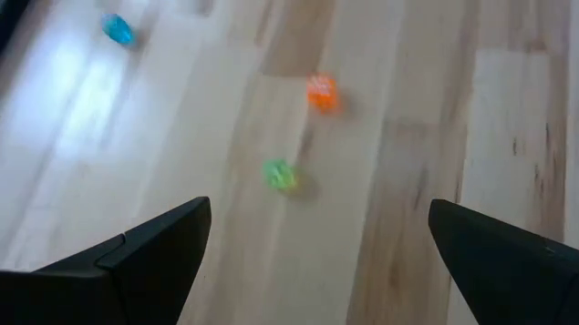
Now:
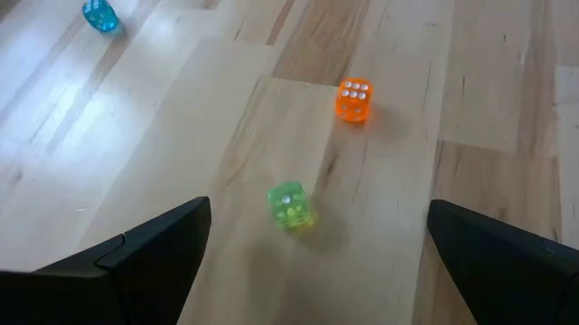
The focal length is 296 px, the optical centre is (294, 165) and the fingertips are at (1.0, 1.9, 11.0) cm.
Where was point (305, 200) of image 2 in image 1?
[288, 171]
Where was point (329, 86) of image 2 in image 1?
[305, 78]
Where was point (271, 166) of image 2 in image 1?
[264, 147]
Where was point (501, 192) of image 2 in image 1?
[425, 156]
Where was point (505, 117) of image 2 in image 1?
[435, 95]
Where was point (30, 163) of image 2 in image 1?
[90, 157]
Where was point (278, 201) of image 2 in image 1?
[271, 173]
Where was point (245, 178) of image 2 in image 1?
[246, 159]
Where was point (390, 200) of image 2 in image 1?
[348, 167]
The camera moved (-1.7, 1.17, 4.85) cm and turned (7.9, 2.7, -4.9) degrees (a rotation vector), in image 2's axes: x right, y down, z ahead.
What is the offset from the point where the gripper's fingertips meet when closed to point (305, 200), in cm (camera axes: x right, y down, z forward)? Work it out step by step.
Match in image 1: (288, 171)
Lens distortion: small
Corrected for the turn = (288, 171) rotated by (-7.9, -2.7, 4.9) degrees = (272, 211)
Parallax in x = 272 - 305 = -33 px
Pixels from centre = 272 - 294 = -22 px
Depth = (focal length * move right - pixels from centre * move ahead) / parallax = (296 * (-1.7) - (-22) * 4.85) / (-33) = (-503.2 - (-106.7)) / (-33) = -396.5 / (-33) = 12.0 cm
Right of the camera = (x - centre x) * depth / focal length = (305 - 294) * 12.0 / 296 = 0.4 cm
Down from the camera = (y - centre y) * depth / focal length = (200 - 165) * 12.0 / 296 = 1.4 cm
From the fingertips = (right, down, depth) - fingertips = (0.4, 1.4, 12.0) - (1.0, 1.9, 11.0) = (-0.6, -0.5, 1.0) cm
Would the fingertips close on that exact spot? maybe
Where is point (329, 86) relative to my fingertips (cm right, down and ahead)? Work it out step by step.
Match in image 1: (305, 78)
Lens distortion: small
Corrected for the turn = (305, 78) rotated by (-7.9, -2.7, 4.9) degrees = (296, 122)
Parallax in y = 122 - 86 = 36 px
Pixels from centre = 122 - 165 = -43 px
Depth = (focal length * move down - pixels from centre * move ahead) / parallax = (296 * 1.17 - (-43) * 4.85) / 36 = (346.32 - (-208.55)) / 36 = 554.87 / 36 = 15.4 cm
Right of the camera = (x - centre x) * depth / focal length = (329 - 294) * 15.4 / 296 = 1.8 cm
Down from the camera = (y - centre y) * depth / focal length = (86 - 165) * 15.4 / 296 = -4.1 cm
From the fingertips = (right, down, depth) - fingertips = (1.8, -4.1, 15.4) - (1.0, 1.9, 11.0) = (0.8, -6.0, 4.4) cm
Would the fingertips close on that exact spot? no
